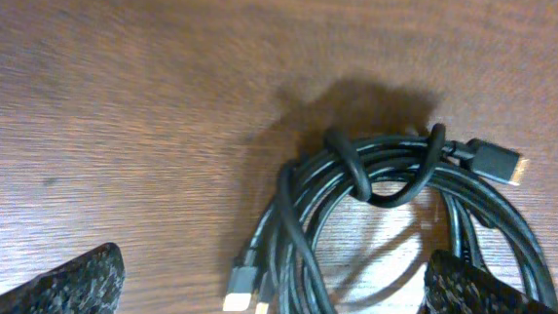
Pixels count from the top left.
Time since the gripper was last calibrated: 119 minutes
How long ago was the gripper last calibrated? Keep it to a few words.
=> 119 minutes ago
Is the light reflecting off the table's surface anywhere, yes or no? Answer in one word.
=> Yes
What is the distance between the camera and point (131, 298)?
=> roughly 161mm
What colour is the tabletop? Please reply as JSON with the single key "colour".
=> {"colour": "brown"}
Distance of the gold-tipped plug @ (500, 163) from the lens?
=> roughly 137mm
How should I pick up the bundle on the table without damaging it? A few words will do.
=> Gently, around the middle
